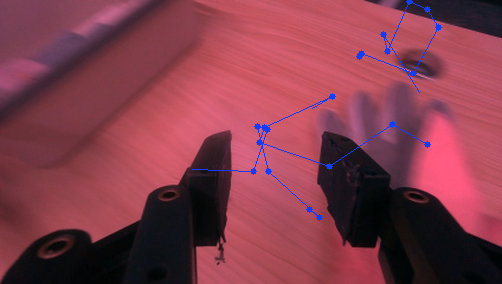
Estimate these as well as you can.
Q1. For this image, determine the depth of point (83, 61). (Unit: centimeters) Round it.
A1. Roughly 22 cm.

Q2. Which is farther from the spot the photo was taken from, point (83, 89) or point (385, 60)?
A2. Point (385, 60).

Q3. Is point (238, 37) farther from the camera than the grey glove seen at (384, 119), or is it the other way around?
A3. That would be point (238, 37).

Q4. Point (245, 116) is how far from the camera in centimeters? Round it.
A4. 27 cm.

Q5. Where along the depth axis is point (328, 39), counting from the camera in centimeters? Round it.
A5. 32 cm.

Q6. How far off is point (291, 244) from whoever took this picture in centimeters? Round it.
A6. Approximately 21 cm.

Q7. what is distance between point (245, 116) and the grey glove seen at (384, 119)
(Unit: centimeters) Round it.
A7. Roughly 13 cm in a straight line.

